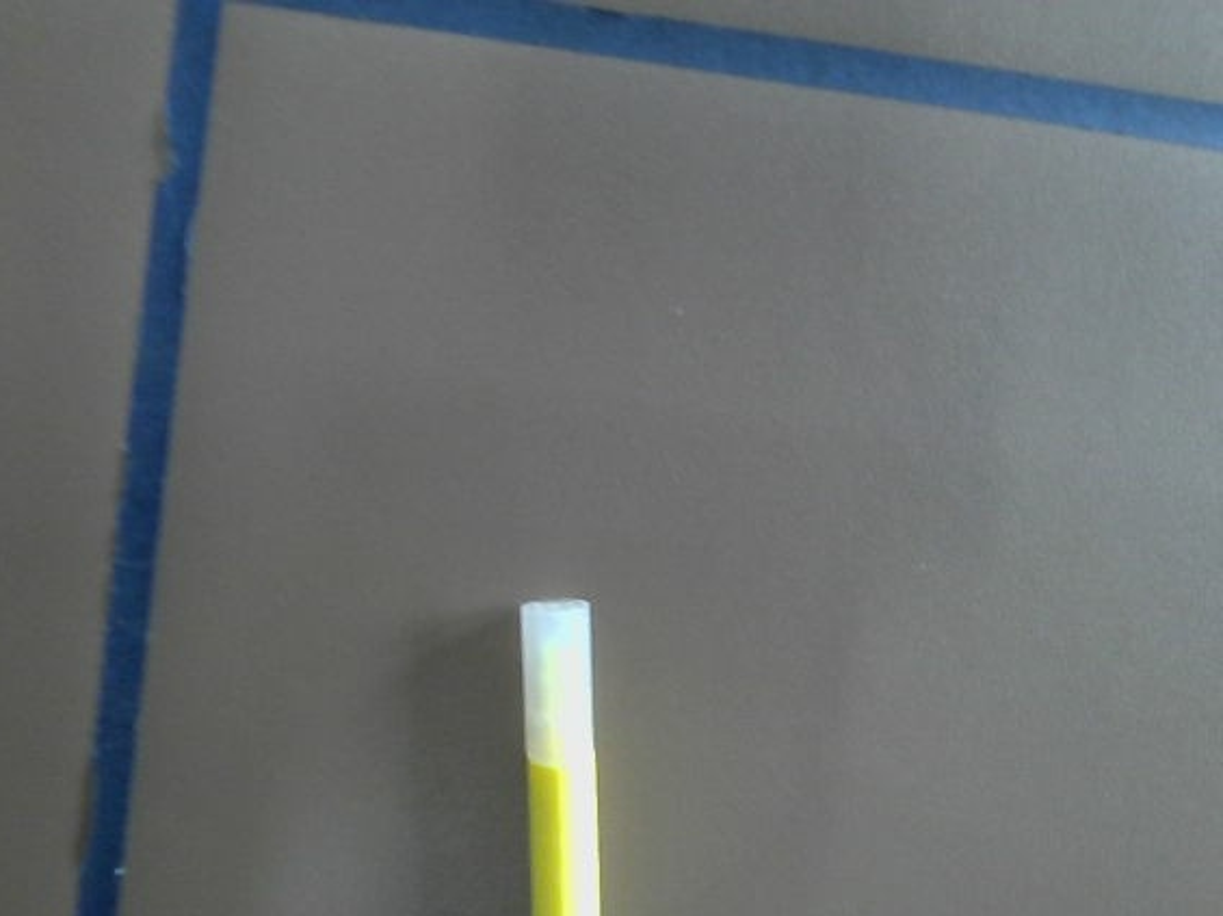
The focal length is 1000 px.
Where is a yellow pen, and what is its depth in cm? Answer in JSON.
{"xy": [557, 629], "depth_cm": 22.6}
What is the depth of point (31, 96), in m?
0.221
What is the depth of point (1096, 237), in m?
0.230
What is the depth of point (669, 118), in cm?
22.5
